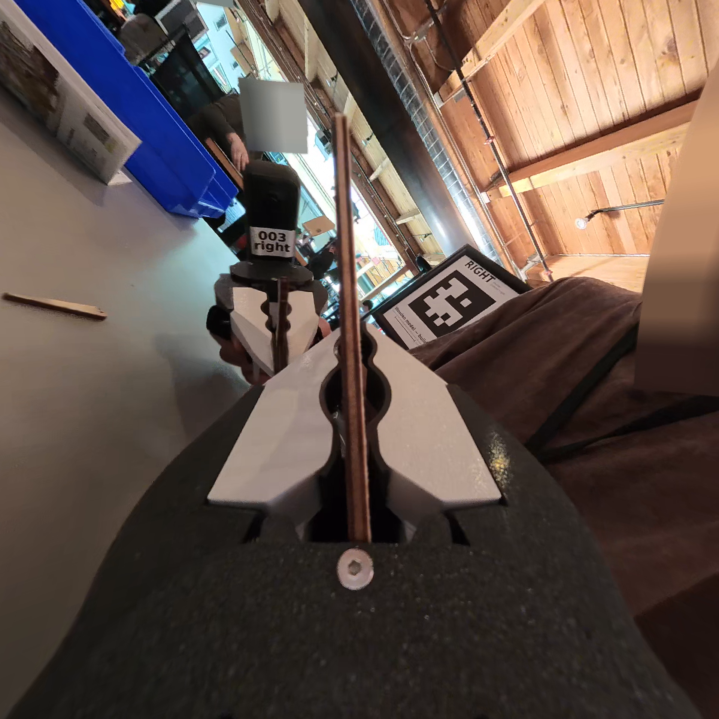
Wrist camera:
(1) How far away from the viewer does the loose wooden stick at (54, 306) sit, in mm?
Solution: around 172 mm
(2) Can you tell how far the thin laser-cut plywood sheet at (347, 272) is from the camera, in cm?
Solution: around 8.0 cm
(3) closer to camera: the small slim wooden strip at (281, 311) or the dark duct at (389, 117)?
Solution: the small slim wooden strip
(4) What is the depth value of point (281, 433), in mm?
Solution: around 79 mm
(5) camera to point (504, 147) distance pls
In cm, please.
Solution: around 363.7 cm
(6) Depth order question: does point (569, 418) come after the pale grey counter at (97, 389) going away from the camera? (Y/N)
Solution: Y
